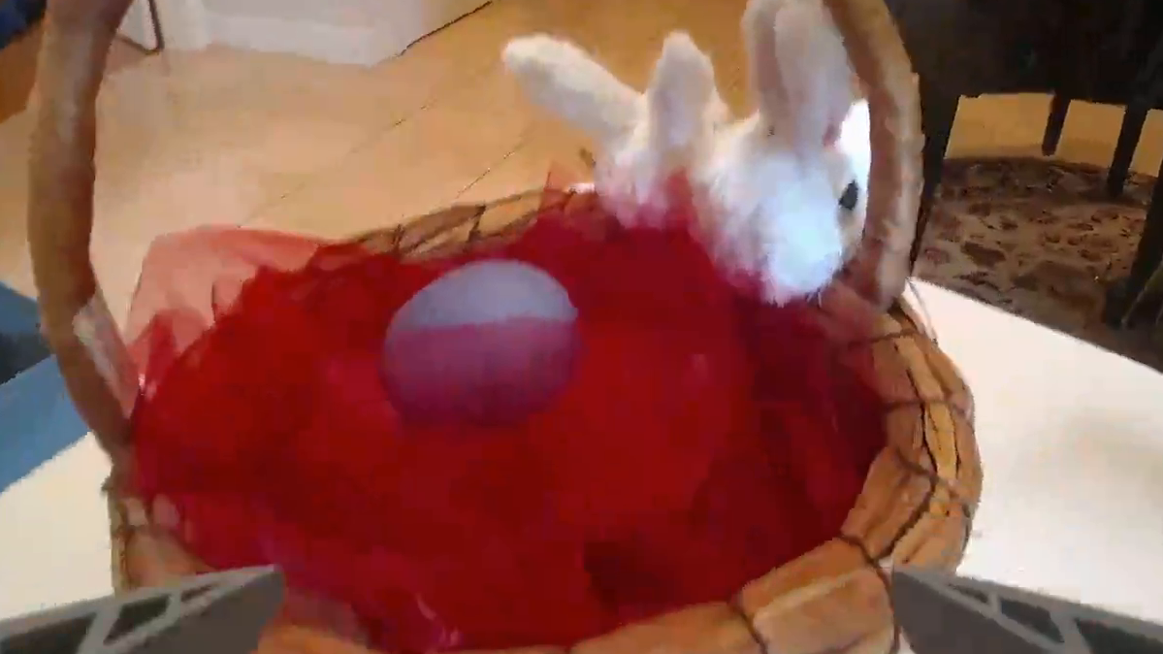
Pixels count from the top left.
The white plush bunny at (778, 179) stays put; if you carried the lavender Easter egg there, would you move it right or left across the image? Right.
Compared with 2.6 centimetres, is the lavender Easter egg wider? Yes.
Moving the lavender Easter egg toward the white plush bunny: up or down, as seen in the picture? Up.
